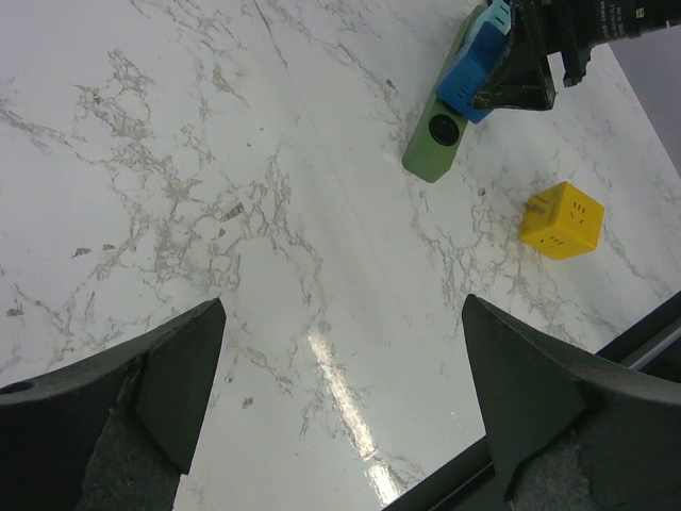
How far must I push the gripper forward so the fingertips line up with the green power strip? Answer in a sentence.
To be level with the green power strip, the gripper must still advance 29.8 cm.
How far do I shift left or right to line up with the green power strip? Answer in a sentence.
I need to move sideways to line up with the green power strip, and the move is 9.8 cm right.
